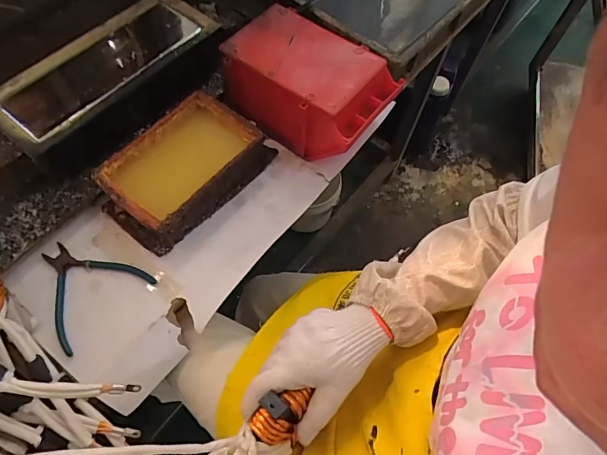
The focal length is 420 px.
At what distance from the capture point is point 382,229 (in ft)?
4.948

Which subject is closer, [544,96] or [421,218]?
[421,218]

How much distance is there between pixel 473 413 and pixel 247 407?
231 mm

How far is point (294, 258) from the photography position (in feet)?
4.162

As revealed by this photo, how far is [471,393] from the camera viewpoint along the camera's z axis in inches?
10.64

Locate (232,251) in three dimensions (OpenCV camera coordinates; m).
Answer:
(-0.094, 0.031, 0.557)

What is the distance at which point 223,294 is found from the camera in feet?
1.732

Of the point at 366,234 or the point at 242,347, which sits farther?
the point at 366,234

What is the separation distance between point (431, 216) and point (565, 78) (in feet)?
2.801

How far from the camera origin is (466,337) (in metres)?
0.309

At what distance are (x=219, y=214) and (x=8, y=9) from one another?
2.126 ft

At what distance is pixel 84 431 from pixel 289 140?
45.3 cm

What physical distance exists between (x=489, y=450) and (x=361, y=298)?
192 mm

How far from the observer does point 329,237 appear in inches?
52.23

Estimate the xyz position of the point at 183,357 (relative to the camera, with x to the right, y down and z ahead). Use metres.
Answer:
(-0.151, 0.163, 0.534)

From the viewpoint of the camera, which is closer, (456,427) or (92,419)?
(456,427)

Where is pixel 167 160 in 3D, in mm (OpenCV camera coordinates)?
(-194, -96, 595)

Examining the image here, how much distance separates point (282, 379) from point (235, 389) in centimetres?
14.1

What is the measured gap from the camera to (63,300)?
53.1 cm

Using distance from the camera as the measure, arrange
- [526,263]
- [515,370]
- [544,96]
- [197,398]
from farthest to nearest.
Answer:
[544,96] → [197,398] → [526,263] → [515,370]

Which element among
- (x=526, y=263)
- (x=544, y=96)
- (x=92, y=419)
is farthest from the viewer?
(x=544, y=96)

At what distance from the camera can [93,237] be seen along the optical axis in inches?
22.47

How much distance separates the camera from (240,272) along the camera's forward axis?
1.767ft
